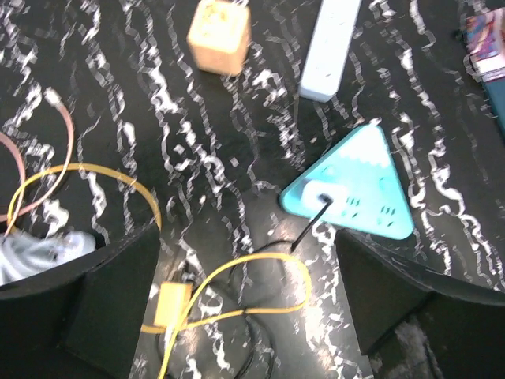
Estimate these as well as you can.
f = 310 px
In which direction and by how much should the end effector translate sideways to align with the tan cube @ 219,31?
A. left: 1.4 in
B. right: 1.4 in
A.
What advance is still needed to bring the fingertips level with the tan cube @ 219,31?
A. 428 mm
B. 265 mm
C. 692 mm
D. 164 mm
B.
